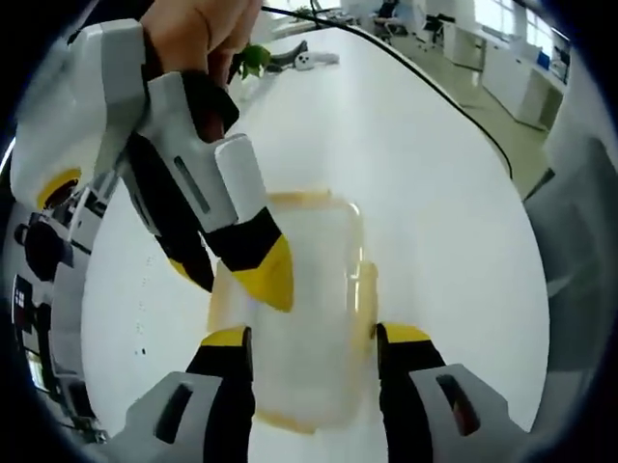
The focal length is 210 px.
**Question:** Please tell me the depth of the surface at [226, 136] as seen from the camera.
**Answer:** 380 mm

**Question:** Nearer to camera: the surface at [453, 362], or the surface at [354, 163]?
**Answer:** the surface at [453, 362]

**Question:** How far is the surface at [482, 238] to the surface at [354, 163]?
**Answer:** 189 mm

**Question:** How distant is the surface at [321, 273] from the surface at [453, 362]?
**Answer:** 169 mm

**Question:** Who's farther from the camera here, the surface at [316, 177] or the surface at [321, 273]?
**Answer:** the surface at [316, 177]

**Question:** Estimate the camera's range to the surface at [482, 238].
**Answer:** 175 mm

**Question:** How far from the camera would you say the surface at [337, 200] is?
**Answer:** 241 mm

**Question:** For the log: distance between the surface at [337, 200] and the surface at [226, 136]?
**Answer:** 308 mm

